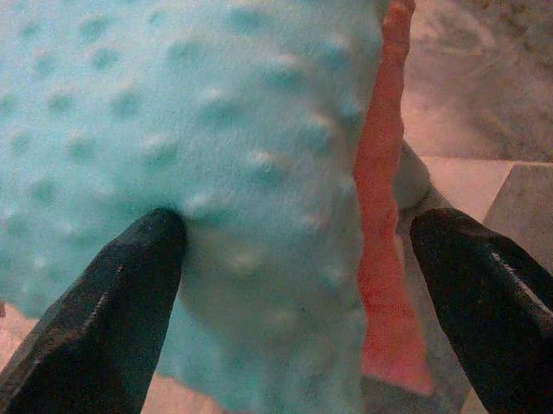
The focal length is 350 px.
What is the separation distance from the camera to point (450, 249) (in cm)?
8.2

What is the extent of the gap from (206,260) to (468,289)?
0.206ft

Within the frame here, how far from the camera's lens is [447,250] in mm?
84

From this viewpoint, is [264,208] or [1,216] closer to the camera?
[264,208]

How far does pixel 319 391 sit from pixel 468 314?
0.055 meters

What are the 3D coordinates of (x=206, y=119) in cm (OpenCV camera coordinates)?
(-1.8, -2.3, 9.0)

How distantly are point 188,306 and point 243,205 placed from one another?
36 mm

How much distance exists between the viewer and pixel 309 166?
93 millimetres

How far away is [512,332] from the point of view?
0.063 meters

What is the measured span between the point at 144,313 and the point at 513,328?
7.0 centimetres

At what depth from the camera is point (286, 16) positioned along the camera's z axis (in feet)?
0.317

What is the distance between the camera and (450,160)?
0.545 m

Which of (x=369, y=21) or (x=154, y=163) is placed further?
(x=369, y=21)

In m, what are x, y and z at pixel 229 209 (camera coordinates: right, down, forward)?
(-0.012, 0.000, 0.089)

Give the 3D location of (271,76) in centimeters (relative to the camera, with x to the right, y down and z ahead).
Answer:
(-0.1, -3.4, 9.1)

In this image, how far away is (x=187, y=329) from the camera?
0.105 m

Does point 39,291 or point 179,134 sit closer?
point 179,134

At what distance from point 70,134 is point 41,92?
20 millimetres

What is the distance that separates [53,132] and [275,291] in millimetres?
81

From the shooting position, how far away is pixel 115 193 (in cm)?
9.4

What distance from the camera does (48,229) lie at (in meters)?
0.104
